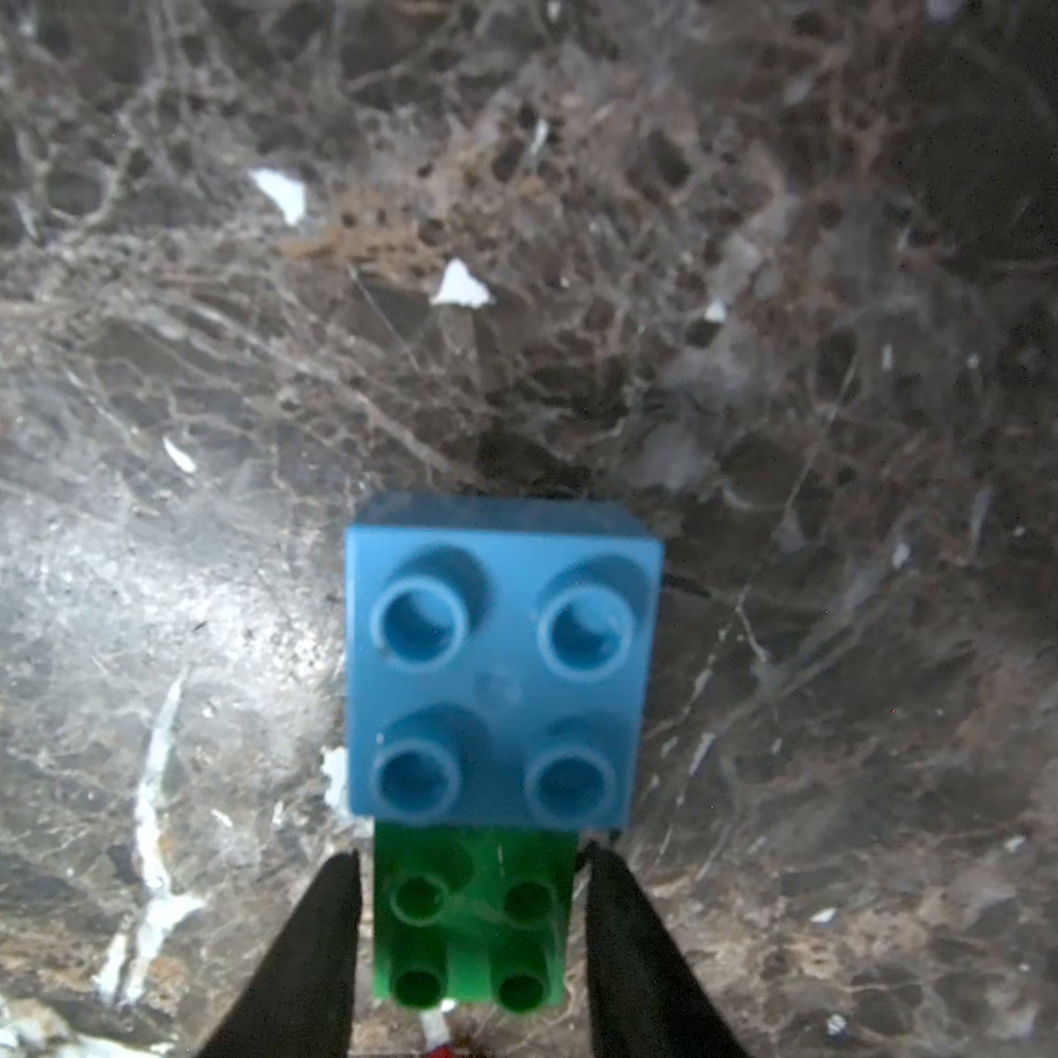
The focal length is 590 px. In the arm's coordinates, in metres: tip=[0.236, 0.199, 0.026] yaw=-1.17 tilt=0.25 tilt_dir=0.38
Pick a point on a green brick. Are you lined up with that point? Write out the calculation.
Green brick: at (506, 953)
Going straight down, the gripper lands at: (469, 882)
Gap right in the picture: about 0.006 m
Gap up in the picture: about -0.004 m
Picture right, in the arm's axes = (cos(yaw), sin(yaw)) = (cos(-1.17), sin(-1.17)) = (0.390, -0.921)
Picture up, in the arm's axes = (-sin(yaw), cos(yaw)) = (0.921, 0.390)
Move = gap right * picture right + gap up * picture up = 0.006 * (0.390, -0.921) + (-0.004) * (0.921, 0.390) = (-0.001, -0.007) m
Target = tip + move = (0.236, 0.199) + (-0.001, -0.007) = (0.235, 0.192) m
Distance to move = sqrt((-0.001)^2 + (-0.007)^2) = 0.007 m
Lined up (within 0.02 m)? 0.007 < 0.02, so yes
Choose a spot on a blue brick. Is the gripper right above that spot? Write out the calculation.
Blue brick: at (501, 597)
Going straight down, the gripper lands at: (469, 882)
Gap right in the picture: about 0.003 m
Gap up in the picture: about 0.052 m
Picture right, in the arm's axes = (cos(yaw), sin(yaw)) = (cos(-1.17), sin(-1.17)) = (0.390, -0.921)
Picture up, in the arm's axes = (-sin(yaw), cos(yaw)) = (0.921, 0.390)
Move = gap right * picture right + gap up * picture up = 0.003 * (0.390, -0.921) + 0.052 * (0.921, 0.390) = (0.049, 0.018) m
Target = tip + move = (0.236, 0.199) + (0.049, 0.018) = (0.285, 0.217) m
Distance to move = sqrt(0.049^2 + 0.018^2) = 0.052 m
Lined up (within 0.02 m)? 0.052 >= 0.02, so no
